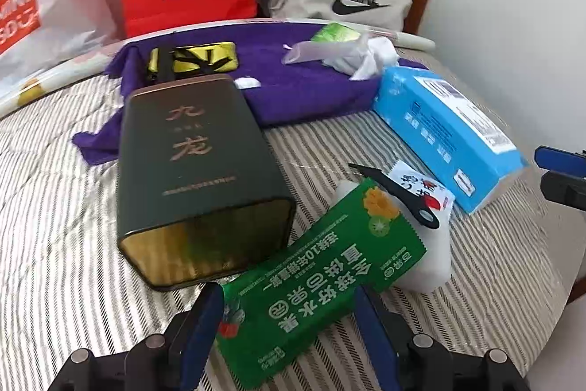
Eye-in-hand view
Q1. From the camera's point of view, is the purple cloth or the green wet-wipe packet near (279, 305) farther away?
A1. The purple cloth.

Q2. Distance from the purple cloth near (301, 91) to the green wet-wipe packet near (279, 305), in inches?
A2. 6.9 inches.

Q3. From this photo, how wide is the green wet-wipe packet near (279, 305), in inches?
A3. 1.8 inches.

